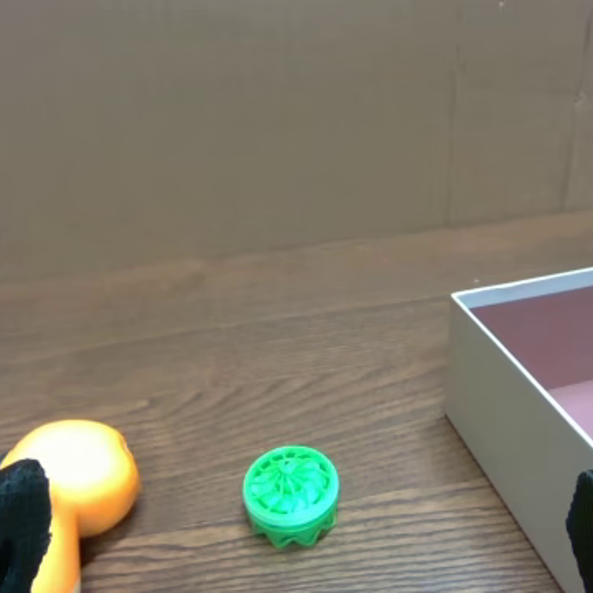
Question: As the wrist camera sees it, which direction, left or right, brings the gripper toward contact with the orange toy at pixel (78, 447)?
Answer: Left.

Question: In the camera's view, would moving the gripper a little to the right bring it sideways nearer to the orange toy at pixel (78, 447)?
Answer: No.

